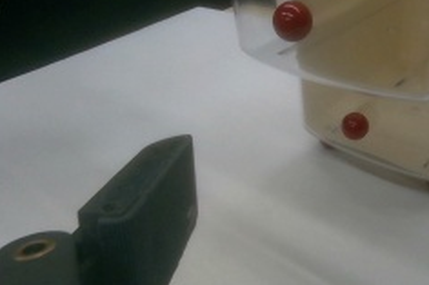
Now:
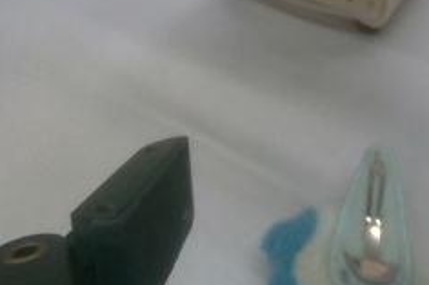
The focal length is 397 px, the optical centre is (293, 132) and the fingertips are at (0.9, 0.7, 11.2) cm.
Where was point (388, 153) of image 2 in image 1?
out of view
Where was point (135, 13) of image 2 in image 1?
[241, 162]
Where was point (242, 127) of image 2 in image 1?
[333, 262]
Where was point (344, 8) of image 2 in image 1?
[420, 172]
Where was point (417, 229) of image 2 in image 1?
out of view
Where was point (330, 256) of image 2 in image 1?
out of view
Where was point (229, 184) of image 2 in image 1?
out of view
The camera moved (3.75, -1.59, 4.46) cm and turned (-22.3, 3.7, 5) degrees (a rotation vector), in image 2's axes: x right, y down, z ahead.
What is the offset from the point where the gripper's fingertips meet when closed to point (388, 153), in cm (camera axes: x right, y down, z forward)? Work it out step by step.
Match in image 1: out of view, so can't triangulate
Depth: about 18.6 cm
Right of the camera = (x - centre x) * depth / focal length = (388 - 293) * 18.6 / 397 = 4.5 cm
Down from the camera = (y - centre y) * depth / focal length = (153 - 132) * 18.6 / 397 = 1.0 cm
Offset = (right, down, depth) - fingertips = (4.5, 1.0, 18.6) - (0.9, 0.7, 11.2) = (3.6, 0.3, 7.4) cm
Would the fingertips close on that exact spot? no
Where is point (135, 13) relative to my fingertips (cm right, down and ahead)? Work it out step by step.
Match in image 1: (241, 162)
Lens distortion: small
Corrected for the turn = (241, 162) rotated by (22.3, -3.7, -5) degrees = (207, 9)
Parallax in x = 207 - 135 = 72 px
Pixels from centre = 207 - 293 = -86 px
Depth = (focal length * move right - pixels from centre * move ahead) / parallax = (397 * 3.75 - (-86) * 4.46) / 72 = (1488.75 - (-383.56)) / 72 = 1872.31 / 72 = 26.0 cm
Right of the camera: about -10.5 cm
Down from the camera: about -7.8 cm
Offset = (right, down, depth) - fingertips = (-10.5, -7.8, 26.0) - (0.9, 0.7, 11.2) = (-11.4, -8.5, 14.8) cm
Would the fingertips close on that exact spot? no
